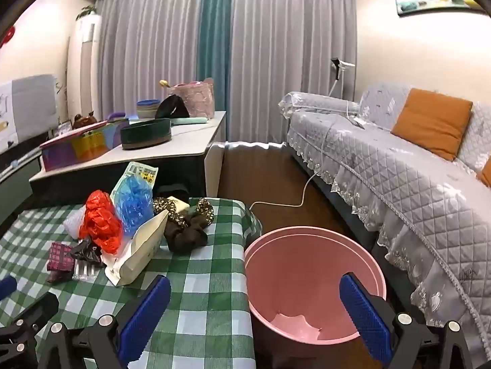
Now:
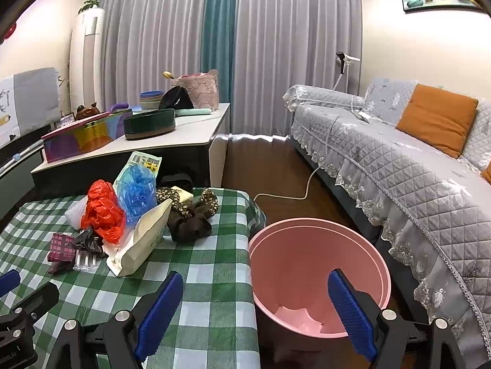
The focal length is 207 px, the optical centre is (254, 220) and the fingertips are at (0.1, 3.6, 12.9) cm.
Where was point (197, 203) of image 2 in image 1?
[193, 213]
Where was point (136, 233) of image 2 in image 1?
[134, 243]
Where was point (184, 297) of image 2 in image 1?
[182, 306]
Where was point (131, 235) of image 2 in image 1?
[129, 245]
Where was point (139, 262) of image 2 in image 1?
[136, 272]
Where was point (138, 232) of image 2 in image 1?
[135, 243]
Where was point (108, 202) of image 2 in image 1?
[106, 213]
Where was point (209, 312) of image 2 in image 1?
[205, 321]
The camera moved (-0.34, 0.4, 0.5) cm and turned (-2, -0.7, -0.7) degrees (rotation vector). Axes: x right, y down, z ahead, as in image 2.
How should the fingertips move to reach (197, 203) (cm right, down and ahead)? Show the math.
Same point in image 1: (193, 213)
Lens distortion: small
Corrected for the turn = (193, 213) rotated by (2, 0.7, 0.7) degrees = (196, 205)
Parallax in y = 205 - 203 = 2 px, too small to triangulate
Depth ≈ 32.5 cm
Right of the camera ≈ -9.3 cm
Down from the camera ≈ -2.7 cm
From the fingertips = (right, down, depth) - fingertips = (-9.3, -2.7, 32.5) - (0.1, 3.6, 12.9) = (-9.4, -6.3, 19.6) cm
If I closed now, would that point be between the fingertips? no
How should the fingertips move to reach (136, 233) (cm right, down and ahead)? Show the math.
Same point in image 1: (134, 243)
Lens distortion: too large to triangulate
Depth ≈ 20.2 cm
Right of the camera ≈ -13.0 cm
Down from the camera ≈ 1.5 cm
From the fingertips = (right, down, depth) - fingertips = (-13.0, 1.5, 20.2) - (0.1, 3.6, 12.9) = (-13.1, -2.1, 7.3) cm
If I closed now, would that point be between the fingertips? no
